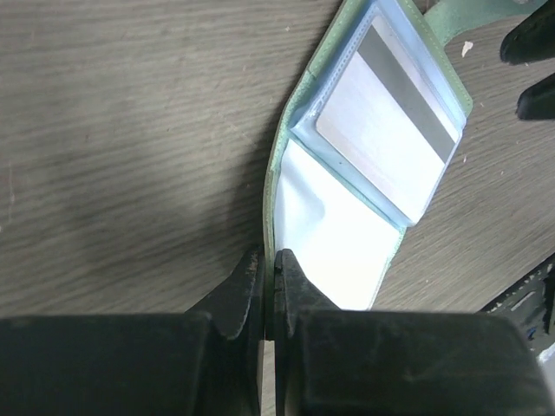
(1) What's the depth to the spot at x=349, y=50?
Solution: 5.8 inches
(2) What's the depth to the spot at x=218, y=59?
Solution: 5.0 inches
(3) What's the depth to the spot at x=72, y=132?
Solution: 4.3 inches
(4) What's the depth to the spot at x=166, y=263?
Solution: 5.4 inches
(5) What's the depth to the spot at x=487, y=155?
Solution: 9.4 inches
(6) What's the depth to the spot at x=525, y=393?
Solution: 1.2 inches
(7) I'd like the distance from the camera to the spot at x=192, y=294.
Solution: 5.7 inches
